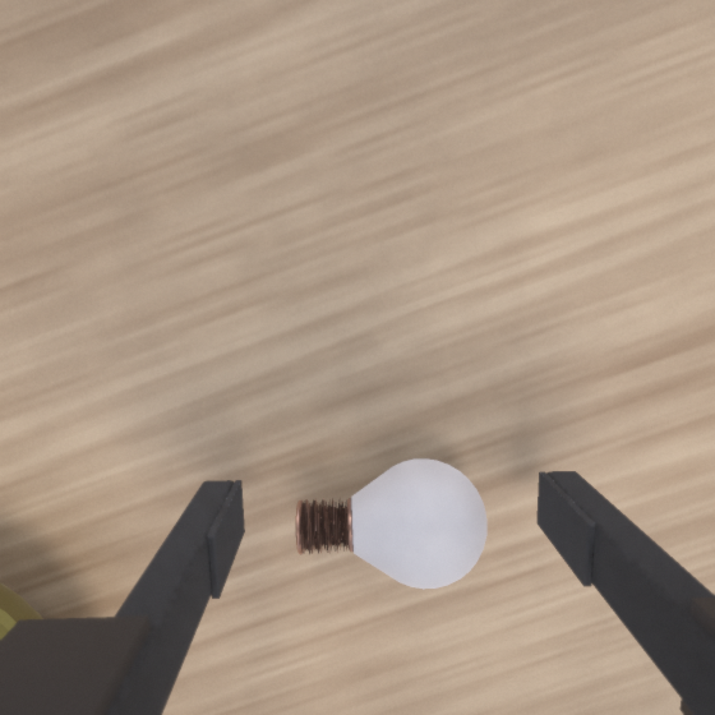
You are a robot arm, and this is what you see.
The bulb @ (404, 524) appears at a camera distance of 118 mm.
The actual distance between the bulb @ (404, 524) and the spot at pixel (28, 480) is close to 108 mm.
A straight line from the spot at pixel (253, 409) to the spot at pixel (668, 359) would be 117 mm long.
